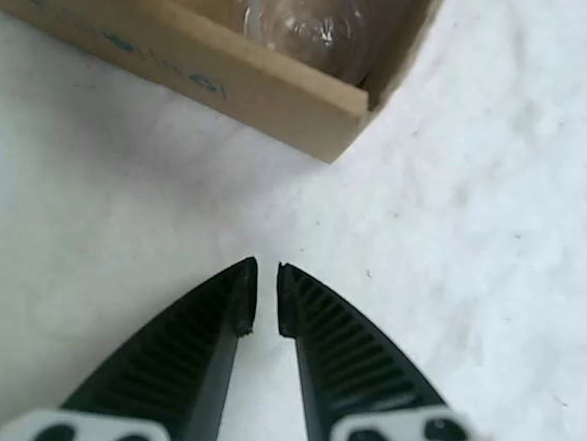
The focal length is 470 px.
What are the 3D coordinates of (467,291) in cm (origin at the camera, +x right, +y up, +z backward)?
(5.0, -2.0, -13.9)

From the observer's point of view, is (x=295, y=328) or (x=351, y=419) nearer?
(x=351, y=419)

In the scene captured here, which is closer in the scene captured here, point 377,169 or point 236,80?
point 236,80

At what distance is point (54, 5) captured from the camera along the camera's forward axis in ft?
0.36

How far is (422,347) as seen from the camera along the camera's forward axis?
5.40 inches

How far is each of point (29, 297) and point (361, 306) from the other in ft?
0.32

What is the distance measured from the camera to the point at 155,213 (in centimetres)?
13.9

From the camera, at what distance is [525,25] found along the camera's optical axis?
0.491ft

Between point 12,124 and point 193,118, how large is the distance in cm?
5.5

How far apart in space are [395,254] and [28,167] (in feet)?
0.37

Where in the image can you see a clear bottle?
[306, 12]

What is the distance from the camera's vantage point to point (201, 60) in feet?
0.33

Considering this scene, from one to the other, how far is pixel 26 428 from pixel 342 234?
92mm

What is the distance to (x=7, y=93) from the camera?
142 millimetres

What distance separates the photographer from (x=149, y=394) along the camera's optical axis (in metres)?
0.09

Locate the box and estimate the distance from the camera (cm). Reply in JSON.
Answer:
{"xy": [208, 75], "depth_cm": 10.9}

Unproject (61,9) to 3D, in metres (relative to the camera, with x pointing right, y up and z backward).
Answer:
(-0.056, 0.051, -0.113)

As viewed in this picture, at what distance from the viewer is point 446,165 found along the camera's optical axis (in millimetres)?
143
